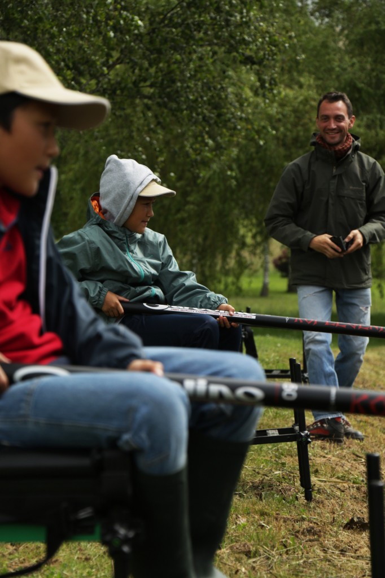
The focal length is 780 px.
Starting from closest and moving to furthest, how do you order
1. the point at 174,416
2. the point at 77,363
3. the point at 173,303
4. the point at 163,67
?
the point at 174,416, the point at 77,363, the point at 173,303, the point at 163,67

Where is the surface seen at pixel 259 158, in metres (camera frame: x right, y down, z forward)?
(1.48, -2.88, 17.22)

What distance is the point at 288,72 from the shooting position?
1903cm

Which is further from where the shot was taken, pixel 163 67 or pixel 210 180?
pixel 210 180

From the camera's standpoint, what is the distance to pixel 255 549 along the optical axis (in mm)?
3568

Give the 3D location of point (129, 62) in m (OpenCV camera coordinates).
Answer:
(-1.00, -3.58, 12.38)

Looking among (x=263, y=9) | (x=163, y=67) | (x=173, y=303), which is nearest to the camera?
(x=173, y=303)

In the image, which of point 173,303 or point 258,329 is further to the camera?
point 258,329

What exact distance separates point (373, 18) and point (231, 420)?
18113 mm

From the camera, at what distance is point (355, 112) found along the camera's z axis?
17.8m

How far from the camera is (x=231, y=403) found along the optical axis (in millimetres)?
2262

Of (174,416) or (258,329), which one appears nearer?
(174,416)

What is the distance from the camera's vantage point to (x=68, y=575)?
3.23m

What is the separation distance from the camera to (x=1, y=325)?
2350 mm

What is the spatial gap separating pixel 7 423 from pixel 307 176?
4.37 meters

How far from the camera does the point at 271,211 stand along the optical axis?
6.07m

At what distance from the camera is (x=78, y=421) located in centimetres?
205

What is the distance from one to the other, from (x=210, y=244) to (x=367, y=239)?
1190cm

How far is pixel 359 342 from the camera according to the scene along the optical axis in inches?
240

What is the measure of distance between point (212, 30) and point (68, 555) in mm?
10663

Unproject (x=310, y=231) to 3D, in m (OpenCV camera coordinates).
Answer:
(0.92, -0.45, 6.10)

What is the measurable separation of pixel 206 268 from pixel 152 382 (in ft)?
52.2

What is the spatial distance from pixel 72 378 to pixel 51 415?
11 cm
